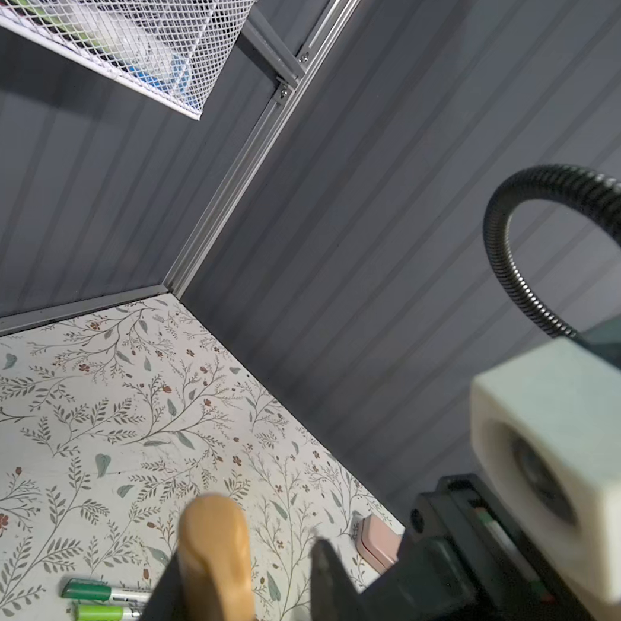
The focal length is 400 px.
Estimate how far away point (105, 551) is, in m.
0.405
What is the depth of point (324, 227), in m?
0.753
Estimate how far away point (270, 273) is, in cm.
81.6
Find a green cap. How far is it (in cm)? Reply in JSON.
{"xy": [79, 590], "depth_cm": 36.1}
